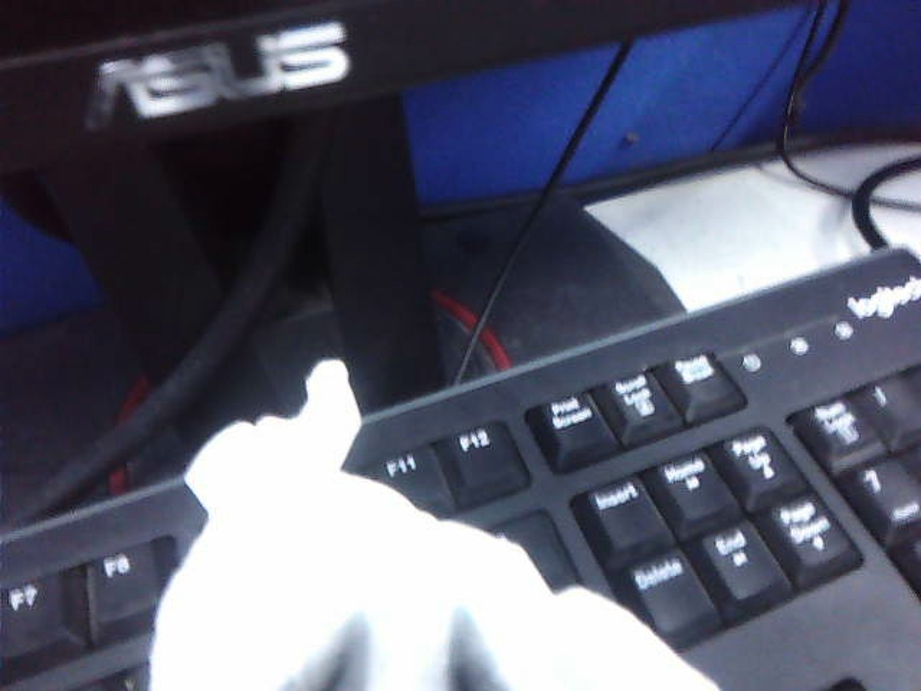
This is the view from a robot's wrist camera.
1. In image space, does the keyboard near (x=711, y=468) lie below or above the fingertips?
above
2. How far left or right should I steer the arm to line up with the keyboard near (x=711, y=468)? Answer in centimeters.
right: 6.3
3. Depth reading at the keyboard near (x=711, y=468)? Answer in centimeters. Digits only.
14.9
